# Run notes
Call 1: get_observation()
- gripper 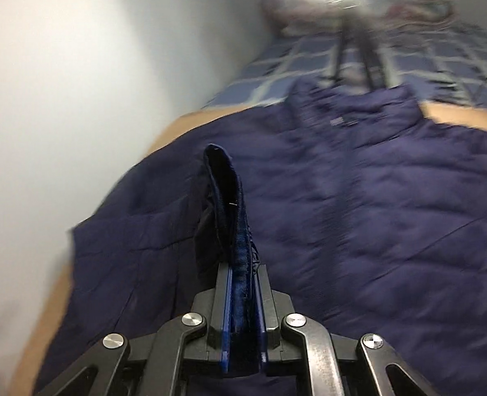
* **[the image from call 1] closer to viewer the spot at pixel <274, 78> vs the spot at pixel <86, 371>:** spot at pixel <86, 371>
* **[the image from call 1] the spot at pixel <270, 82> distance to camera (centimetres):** 55.5
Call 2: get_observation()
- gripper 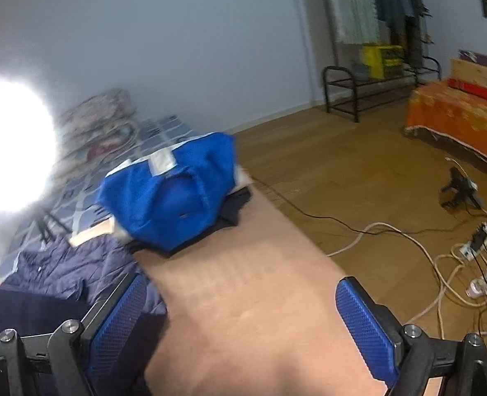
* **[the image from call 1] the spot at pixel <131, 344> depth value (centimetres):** 6.7
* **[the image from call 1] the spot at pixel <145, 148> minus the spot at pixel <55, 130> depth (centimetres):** 16.6
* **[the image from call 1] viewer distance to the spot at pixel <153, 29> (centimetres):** 44.0
